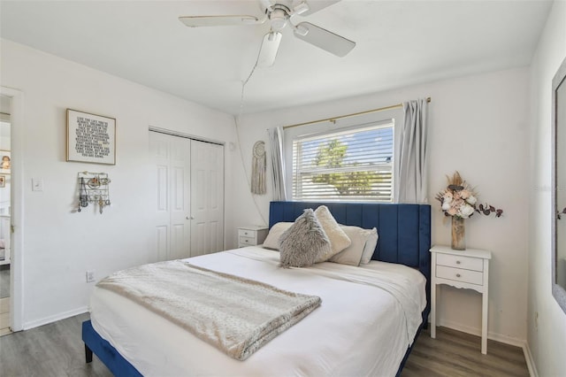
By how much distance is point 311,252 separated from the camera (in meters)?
2.47

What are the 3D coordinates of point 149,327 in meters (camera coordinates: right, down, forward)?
(-0.68, 0.70, 1.38)

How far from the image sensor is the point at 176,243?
12.3 feet

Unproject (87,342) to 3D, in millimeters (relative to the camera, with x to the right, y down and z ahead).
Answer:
(-1362, 1078, 1908)

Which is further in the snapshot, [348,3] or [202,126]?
[202,126]

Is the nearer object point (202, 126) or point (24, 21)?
point (24, 21)

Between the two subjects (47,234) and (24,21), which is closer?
(24,21)

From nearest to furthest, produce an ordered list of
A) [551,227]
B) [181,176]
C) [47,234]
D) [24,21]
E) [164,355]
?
[164,355] < [551,227] < [24,21] < [47,234] < [181,176]

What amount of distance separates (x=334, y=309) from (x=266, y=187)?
277 centimetres

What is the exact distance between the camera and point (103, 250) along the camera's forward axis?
3.00m

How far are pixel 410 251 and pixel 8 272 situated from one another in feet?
19.5

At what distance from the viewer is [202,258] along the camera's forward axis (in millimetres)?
2684

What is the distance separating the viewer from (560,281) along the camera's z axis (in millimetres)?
1400

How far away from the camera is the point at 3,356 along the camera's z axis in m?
2.11

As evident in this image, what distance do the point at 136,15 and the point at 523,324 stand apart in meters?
4.07

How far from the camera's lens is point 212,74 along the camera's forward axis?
9.59 ft

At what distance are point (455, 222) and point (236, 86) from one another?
2745 millimetres

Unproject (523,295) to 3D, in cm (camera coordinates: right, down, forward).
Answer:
(216, 95, 245)

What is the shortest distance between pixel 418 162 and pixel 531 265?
1265 mm

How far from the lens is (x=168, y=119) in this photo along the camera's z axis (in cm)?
360

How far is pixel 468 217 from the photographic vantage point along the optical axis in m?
2.53

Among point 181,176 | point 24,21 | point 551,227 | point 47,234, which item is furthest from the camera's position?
point 181,176

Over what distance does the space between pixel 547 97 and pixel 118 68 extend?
12.1ft
